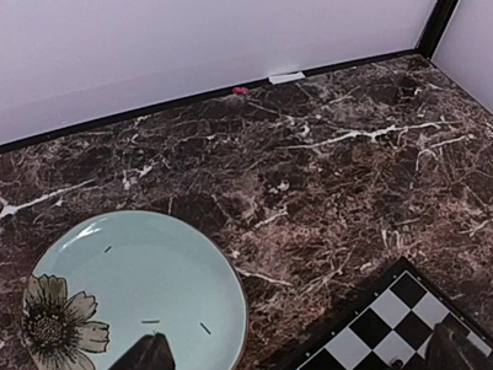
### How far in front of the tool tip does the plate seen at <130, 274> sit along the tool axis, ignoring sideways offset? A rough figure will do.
~21 cm

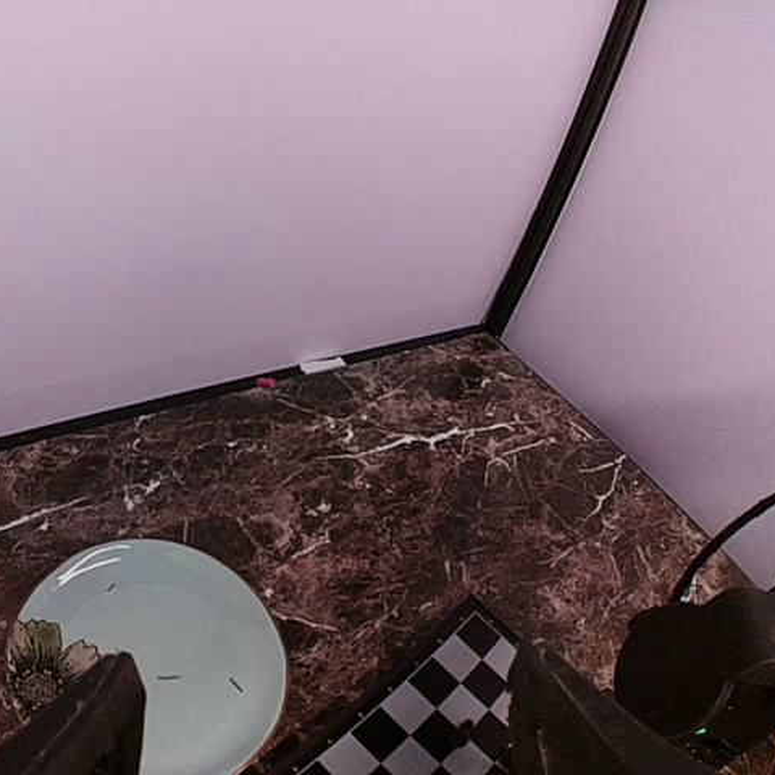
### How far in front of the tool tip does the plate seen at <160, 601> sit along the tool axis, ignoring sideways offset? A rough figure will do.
~23 cm

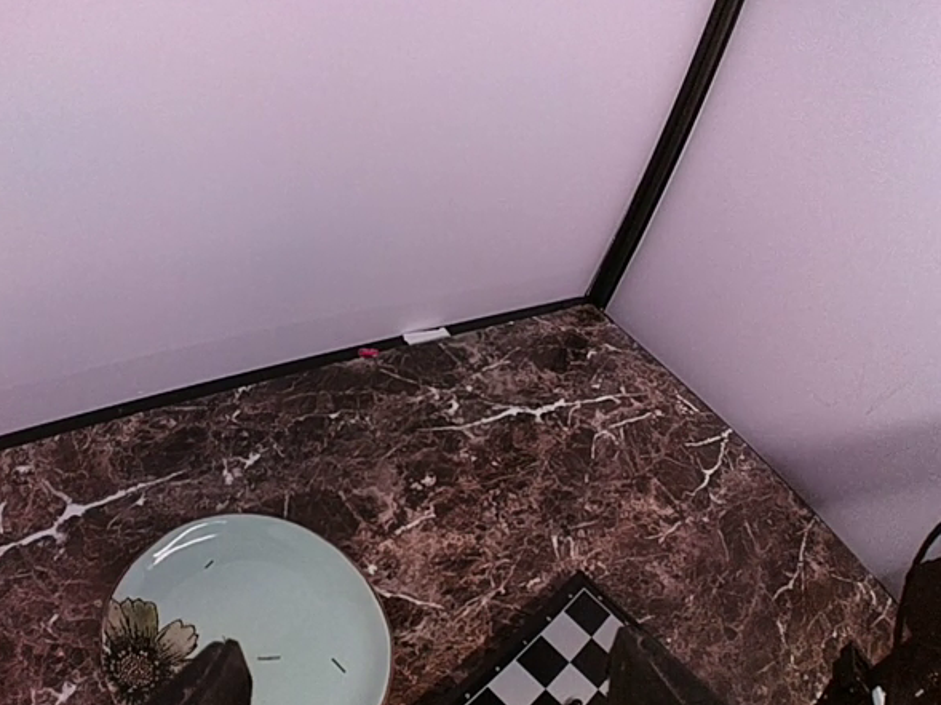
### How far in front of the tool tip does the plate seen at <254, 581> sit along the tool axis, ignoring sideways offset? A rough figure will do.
~21 cm

